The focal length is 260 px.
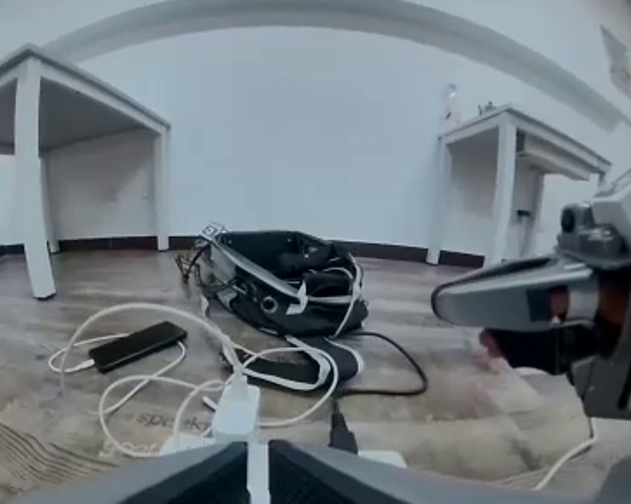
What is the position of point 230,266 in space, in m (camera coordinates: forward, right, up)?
(0.559, -0.185, -0.028)

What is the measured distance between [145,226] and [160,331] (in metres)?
1.320

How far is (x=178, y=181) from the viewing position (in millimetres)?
1430

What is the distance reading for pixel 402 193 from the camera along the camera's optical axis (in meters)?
1.560

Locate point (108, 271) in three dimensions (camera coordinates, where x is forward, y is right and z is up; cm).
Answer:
(87.2, -83.4, -4.2)

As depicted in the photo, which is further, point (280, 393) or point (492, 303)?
point (280, 393)

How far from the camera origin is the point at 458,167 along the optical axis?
1554 millimetres

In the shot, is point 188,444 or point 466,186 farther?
point 466,186

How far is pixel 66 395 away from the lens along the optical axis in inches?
8.40

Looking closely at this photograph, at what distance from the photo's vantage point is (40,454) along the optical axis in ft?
0.394

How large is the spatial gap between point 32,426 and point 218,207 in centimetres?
142.4

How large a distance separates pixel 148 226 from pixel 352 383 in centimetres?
157.6

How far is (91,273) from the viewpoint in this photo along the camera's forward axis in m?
0.832

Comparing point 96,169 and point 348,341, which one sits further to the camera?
point 96,169

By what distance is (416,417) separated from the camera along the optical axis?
0.286 meters

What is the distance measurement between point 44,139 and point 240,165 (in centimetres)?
118.8

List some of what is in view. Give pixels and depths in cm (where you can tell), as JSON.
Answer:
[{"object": "strip", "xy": [376, 457]}, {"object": "black bag", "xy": [287, 268], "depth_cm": 62.9}, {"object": "white cable", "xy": [138, 306]}]

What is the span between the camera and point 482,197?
159.6 cm
